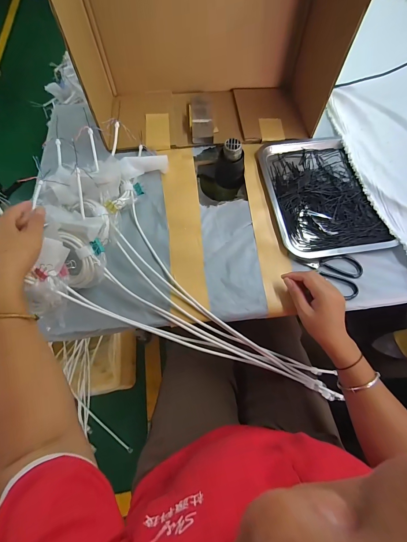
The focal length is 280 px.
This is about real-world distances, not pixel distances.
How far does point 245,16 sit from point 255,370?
2.528ft

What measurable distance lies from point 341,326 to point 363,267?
5.27 inches

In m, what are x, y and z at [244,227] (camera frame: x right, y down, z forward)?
(0.082, -0.089, 0.542)

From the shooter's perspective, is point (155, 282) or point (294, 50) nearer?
point (155, 282)

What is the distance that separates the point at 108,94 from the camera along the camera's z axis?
660 mm

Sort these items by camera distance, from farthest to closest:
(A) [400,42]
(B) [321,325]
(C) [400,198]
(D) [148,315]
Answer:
(A) [400,42], (C) [400,198], (D) [148,315], (B) [321,325]

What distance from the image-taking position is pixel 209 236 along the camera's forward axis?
53.6 centimetres

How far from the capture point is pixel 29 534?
237mm

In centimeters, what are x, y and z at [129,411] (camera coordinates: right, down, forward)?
(-24.8, 47.4, 98.0)

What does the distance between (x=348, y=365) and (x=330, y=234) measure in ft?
0.790

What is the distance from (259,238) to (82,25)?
0.542 meters

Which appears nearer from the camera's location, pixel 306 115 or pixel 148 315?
pixel 148 315

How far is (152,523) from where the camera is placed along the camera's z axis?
0.247 m

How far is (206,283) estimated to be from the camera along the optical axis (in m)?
0.501

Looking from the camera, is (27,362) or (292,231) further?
(292,231)

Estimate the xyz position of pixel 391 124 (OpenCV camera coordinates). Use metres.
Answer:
(0.454, -0.354, 0.627)

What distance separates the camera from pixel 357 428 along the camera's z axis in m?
0.431

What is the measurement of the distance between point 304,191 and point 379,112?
0.325 meters

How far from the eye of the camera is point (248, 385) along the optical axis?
0.556m

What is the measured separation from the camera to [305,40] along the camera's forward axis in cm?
59.5

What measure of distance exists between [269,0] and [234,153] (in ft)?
1.129

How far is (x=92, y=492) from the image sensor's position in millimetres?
266

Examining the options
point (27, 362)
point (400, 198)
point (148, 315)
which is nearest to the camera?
point (27, 362)
